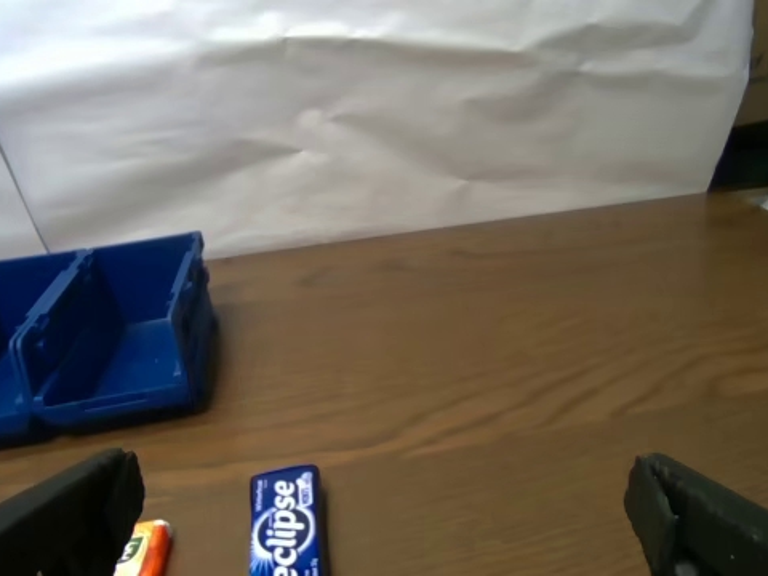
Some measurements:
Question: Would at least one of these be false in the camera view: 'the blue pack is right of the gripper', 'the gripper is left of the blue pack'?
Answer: yes

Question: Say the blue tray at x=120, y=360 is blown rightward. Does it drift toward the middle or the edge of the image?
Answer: the middle

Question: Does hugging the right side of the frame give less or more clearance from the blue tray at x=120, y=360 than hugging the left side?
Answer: more

